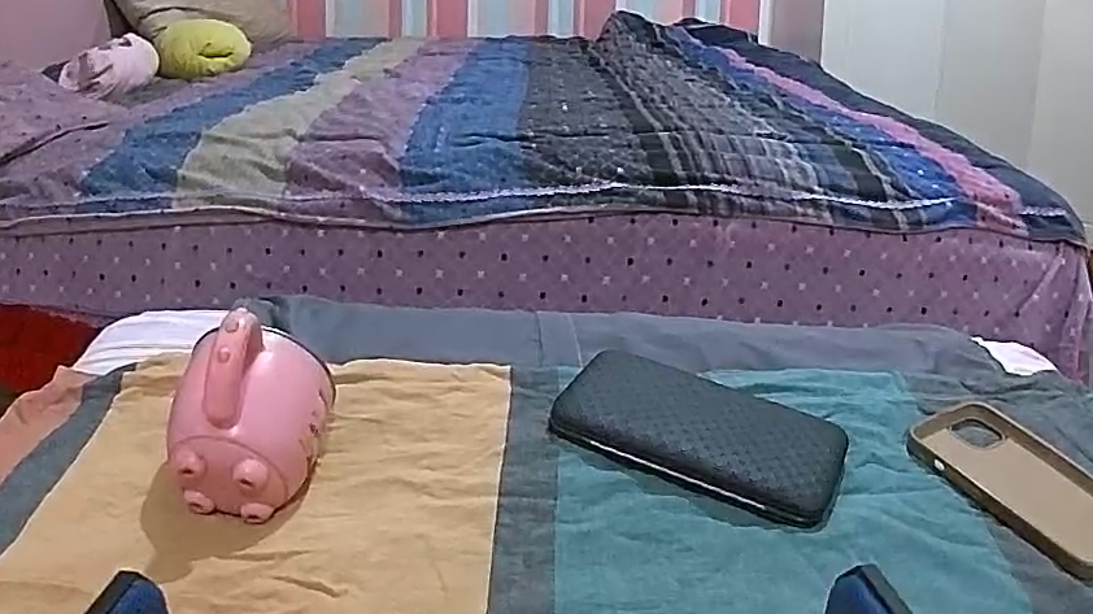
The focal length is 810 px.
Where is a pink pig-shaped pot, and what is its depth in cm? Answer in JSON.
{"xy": [249, 410], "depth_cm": 34.4}
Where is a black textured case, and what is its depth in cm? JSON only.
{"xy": [719, 439], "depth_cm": 40.0}
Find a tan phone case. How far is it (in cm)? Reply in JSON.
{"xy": [1079, 522], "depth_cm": 33.3}
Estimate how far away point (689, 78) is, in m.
1.610
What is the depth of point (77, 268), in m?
0.998
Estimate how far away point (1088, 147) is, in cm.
203.5
